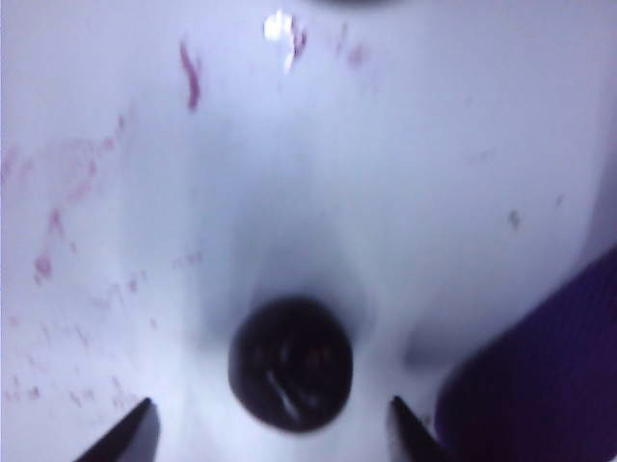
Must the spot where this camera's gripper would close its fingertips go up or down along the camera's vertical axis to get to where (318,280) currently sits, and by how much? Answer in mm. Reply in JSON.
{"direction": "up", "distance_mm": 24}

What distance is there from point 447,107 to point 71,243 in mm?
103

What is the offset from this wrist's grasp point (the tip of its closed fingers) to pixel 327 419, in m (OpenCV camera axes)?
(0.012, 0.006, 0.004)

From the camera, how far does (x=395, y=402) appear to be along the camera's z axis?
0.119m

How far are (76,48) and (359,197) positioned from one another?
0.079 metres

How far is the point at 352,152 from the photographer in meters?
0.110

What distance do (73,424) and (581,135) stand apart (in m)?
0.157

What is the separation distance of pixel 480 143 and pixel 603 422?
0.079 m

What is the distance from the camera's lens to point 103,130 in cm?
11.2

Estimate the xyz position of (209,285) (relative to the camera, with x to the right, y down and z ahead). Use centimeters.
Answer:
(-2.8, 1.5, 11.8)

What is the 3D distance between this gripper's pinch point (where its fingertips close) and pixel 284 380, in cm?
0.5

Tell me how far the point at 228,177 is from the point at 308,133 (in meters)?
0.023

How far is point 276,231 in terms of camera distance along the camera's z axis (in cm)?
11.4

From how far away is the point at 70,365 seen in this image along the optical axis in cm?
12.4

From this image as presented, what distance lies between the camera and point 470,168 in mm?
109

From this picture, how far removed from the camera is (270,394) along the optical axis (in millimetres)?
97

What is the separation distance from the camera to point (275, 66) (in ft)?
0.350

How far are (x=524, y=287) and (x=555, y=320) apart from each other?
0.43 inches

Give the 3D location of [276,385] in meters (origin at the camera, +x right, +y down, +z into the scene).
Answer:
(-0.008, 0.034, 0.096)

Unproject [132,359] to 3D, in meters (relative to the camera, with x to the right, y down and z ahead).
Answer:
(-0.050, 0.036, 0.123)

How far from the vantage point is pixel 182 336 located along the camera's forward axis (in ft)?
0.396

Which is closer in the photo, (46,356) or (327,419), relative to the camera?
(327,419)

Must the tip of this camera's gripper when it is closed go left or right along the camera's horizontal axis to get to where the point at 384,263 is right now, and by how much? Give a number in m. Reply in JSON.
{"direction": "right", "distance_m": 0.027}
